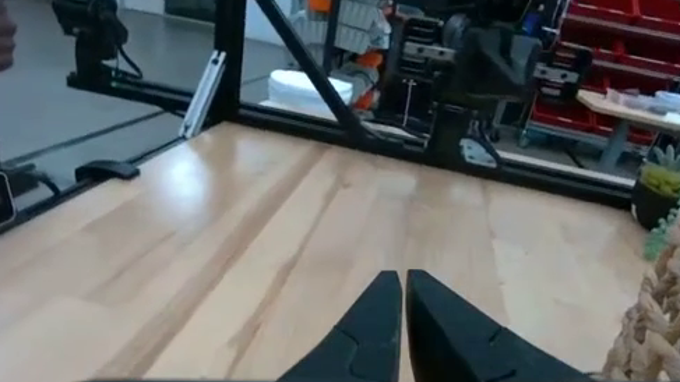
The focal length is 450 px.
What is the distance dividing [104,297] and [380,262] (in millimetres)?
226

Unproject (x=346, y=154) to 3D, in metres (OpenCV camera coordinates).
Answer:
(0.011, -0.055, 0.684)

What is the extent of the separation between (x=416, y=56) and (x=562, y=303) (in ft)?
0.868

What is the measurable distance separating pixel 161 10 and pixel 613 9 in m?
4.733

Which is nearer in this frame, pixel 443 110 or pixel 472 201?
pixel 472 201

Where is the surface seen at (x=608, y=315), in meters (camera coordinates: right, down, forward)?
(0.242, 0.113, 0.391)

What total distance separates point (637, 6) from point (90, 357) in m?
4.283

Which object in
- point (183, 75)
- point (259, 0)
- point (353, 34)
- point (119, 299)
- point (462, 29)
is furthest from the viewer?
point (183, 75)

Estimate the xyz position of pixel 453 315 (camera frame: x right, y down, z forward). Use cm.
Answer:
(2.0, 2.2, 7.7)

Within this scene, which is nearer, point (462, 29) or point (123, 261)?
point (123, 261)

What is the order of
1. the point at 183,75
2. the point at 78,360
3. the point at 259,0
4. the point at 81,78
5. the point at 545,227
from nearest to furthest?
the point at 78,360
the point at 545,227
the point at 259,0
the point at 81,78
the point at 183,75

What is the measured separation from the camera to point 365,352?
0.211ft

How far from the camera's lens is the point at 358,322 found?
0.244ft

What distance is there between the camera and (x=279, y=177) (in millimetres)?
561

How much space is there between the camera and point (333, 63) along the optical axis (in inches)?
99.41

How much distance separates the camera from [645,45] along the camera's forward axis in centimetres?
351.0

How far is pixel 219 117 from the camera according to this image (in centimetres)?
71.6

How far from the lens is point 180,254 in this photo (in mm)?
380

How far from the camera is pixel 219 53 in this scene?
0.685 meters

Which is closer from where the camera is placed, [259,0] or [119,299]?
[119,299]

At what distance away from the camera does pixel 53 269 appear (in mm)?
336

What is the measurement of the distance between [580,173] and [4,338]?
0.764m

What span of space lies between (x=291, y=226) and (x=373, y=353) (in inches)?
15.42
